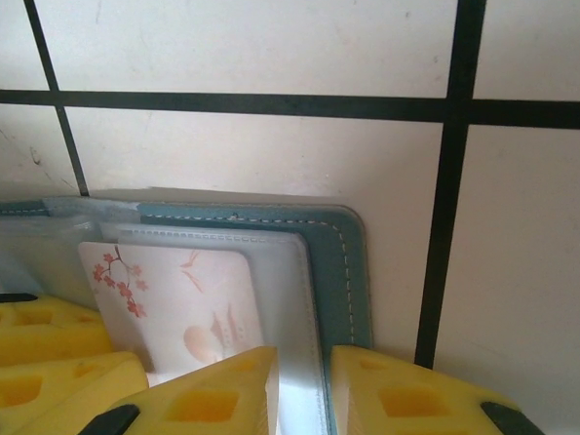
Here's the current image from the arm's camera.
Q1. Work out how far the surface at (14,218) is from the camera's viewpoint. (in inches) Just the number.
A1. 4.7

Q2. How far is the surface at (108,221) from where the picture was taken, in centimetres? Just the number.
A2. 10.4

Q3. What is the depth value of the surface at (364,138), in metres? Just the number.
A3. 0.070

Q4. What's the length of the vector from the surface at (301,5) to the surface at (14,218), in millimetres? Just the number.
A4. 109

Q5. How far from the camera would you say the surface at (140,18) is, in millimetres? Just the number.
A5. 82

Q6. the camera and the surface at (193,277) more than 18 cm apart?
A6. No

